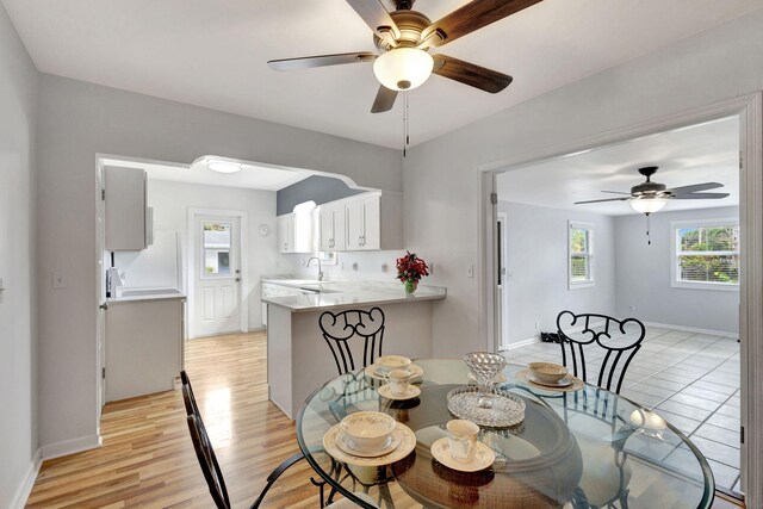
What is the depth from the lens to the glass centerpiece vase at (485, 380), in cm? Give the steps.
Opposite edges: (474, 351), (490, 407)
Real size parallel to the image plane ≈ 23.5 cm
Size in pixels = √((490 - 474)² + (407 - 351)²) = 58 px
Focal length ≈ 350 px
Depth = focal length × real size / size in pixels = 350 × 23.5 / 58 = 141.8 cm
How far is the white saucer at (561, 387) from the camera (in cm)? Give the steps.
Opposite edges: (515, 377), (585, 385)
Real size parallel to the image plane ≈ 31.8 cm
Size in pixels = √((585 - 515)² + (385 - 377)²) = 70 px
Depth = focal length × real size / size in pixels = 350 × 31.8 / 70 = 159.0 cm
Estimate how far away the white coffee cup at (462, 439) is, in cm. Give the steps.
Opposite edges: (462, 419), (462, 461)
Real size parallel to the image plane ≈ 12.1 cm
Size in pixels = 461 - 419 = 42 px
Depth = focal length × real size / size in pixels = 350 × 12.1 / 42 = 100.8 cm
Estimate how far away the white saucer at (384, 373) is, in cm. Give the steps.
Opposite edges: (364, 371), (423, 373)
Real size parallel to the image plane ≈ 29.0 cm
Size in pixels = √((423 - 364)² + (373 - 371)²) = 59 px
Depth = focal length × real size / size in pixels = 350 × 29.0 / 59 = 172.0 cm
